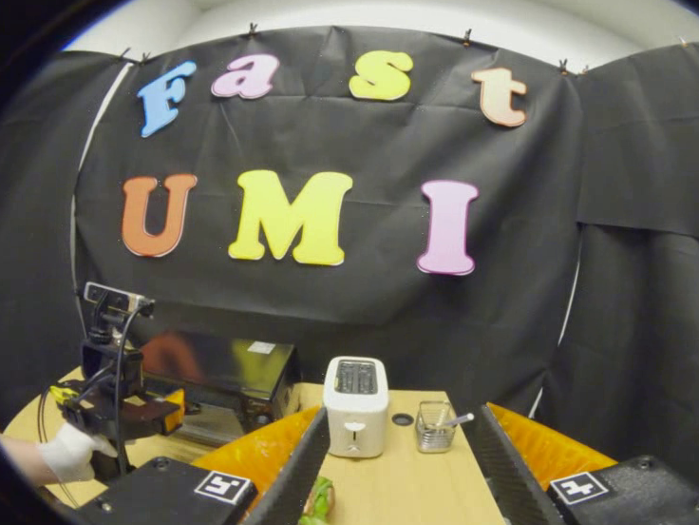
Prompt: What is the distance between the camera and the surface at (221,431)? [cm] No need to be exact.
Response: 47 cm

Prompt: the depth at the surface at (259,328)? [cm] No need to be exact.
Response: 87 cm

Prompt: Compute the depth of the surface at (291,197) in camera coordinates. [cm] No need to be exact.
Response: 86 cm

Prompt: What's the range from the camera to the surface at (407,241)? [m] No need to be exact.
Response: 0.83 m

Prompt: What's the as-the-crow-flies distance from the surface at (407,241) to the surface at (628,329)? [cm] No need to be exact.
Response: 66 cm

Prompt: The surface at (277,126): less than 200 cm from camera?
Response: Yes

